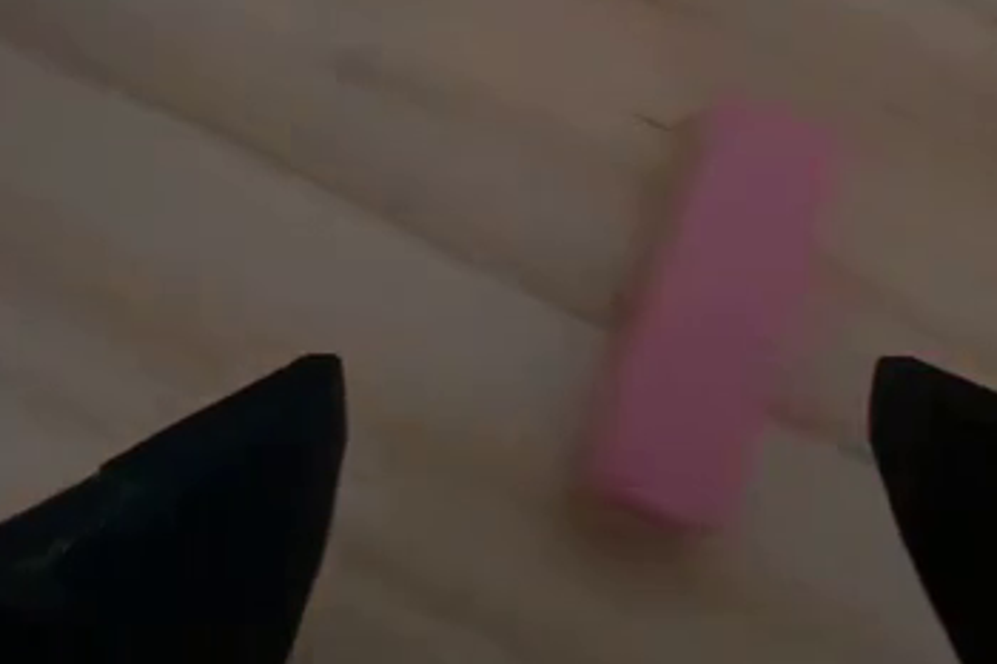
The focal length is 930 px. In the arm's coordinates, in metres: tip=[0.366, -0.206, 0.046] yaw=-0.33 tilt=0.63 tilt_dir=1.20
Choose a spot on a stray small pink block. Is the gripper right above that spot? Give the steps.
Stray small pink block: at (693, 380)
Going straight down, the gripper lands at: (578, 418)
Gap right in the picture ≈ 0.018 m
Gap up in the picture ≈ 0.005 m
Picture right, in the arm's axes = (cos(yaw), sin(yaw)) = (cos(-0.33), sin(-0.33)) = (0.946, -0.324)
Picture up, in the arm's axes = (-sin(yaw), cos(yaw)) = (0.324, 0.946)
Move = gap right · picture right + gap up · picture up = 0.018 · (0.946, -0.324) + 0.005 · (0.324, 0.946) = (0.019, -0.001) m
Goal = tip + move = (0.366, -0.206) + (0.019, -0.001) = (0.385, -0.207) m
Length of the move = √(0.019² + (-0.001)²) = 0.019 m
Lined up (within 0.02 m)? 0.019 < 0.02, so yes
